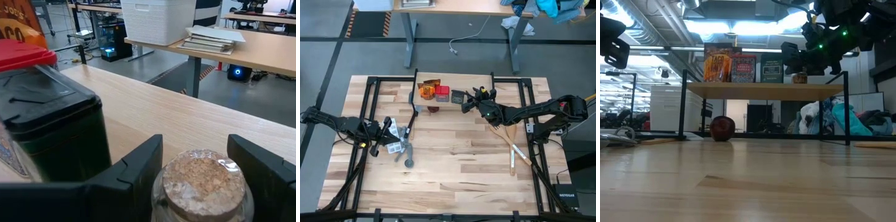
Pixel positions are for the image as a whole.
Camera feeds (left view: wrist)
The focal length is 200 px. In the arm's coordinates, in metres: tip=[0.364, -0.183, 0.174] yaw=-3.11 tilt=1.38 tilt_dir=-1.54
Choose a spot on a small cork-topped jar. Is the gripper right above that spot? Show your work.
Small cork-topped jar: at (203, 184)
Going straight down, the gripper lands at: (193, 195)
Error right in the image ≈ -0.001 m
Error up in the image ≈ -0.038 m (measured parallel to the ground, though from here the point appears above the landing spot)
Image right, in the arm's axes = (cos(yaw), sin(yaw)) = (cos(-3.11), sin(-3.11)) = (-1.000, -0.032)
Image up, in the arm's axes = (-sin(yaw), cos(yaw)) = (0.032, -1.000)
Move = error right · image right + error up · image up = -0.001 · (-1.000, -0.032) + (-0.038) · (0.032, -1.000) = (0.000, 0.038) m
Goal = tip + move = (0.364, -0.183) + (0.000, 0.038) = (0.364, -0.145) m
Length of the move = √(0.000² + 0.038²) = 0.038 m
Lined up (within 0.02 m)? 0.038 ≥ 0.02, so no
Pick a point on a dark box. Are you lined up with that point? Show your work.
Dark box: at (49, 129)
Going straight down, the gripper lands at: (193, 195)
Error right in the image ≈ -0.053 m
Error up in the image ≈ -0.031 m (measured parallel to the ground, though from here the point appears above the landing spot)
Image right, in the arm's axes = (cos(yaw), sin(yaw)) = (cos(-3.11), sin(-3.11)) = (-1.000, -0.032)
Image up, in the arm's axes = (-sin(yaw), cos(yaw)) = (0.032, -1.000)
Move = error right · image right + error up · image up = -0.053 · (-1.000, -0.032) + (-0.031) · (0.032, -1.000) = (0.052, 0.033) m
Goal = tip + move = (0.364, -0.183) + (0.052, 0.033) = (0.416, -0.150) m
Length of the move = √(0.052² + 0.033²) = 0.062 m
Lined up (within 0.02 m)? 0.062 ≥ 0.02, so no
